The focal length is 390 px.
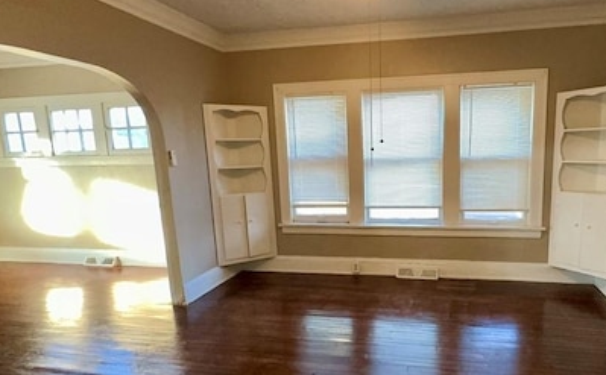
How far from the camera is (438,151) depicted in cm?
398

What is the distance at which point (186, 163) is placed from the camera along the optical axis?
4.07m

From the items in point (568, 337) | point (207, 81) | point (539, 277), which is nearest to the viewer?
point (568, 337)

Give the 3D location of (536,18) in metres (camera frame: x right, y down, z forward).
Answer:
(2.22, -1.60, 3.46)

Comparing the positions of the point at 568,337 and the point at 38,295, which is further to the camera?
the point at 38,295

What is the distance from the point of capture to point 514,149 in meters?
3.70

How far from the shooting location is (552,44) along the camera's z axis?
3474mm

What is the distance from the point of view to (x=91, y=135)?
18.3 ft

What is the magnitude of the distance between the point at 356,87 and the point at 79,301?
354 cm

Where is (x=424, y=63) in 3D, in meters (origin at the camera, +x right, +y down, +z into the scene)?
(1.28, -1.28, 3.95)

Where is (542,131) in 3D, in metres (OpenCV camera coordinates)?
(2.39, -0.56, 3.55)

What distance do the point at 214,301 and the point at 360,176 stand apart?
6.49ft

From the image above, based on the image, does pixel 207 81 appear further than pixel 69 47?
Yes

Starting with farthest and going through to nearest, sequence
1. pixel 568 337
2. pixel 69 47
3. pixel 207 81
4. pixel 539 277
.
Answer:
pixel 207 81 > pixel 539 277 > pixel 69 47 > pixel 568 337

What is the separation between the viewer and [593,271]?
317cm

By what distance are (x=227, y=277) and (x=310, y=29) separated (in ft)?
9.38

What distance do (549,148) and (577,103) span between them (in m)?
0.48

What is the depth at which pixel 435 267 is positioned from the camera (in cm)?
409

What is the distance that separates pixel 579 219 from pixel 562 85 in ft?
4.28

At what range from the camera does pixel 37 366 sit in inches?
118

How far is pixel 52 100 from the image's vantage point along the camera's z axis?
5.70 m

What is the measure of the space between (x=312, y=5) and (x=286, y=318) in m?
2.74

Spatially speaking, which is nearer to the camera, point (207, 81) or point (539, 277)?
point (539, 277)
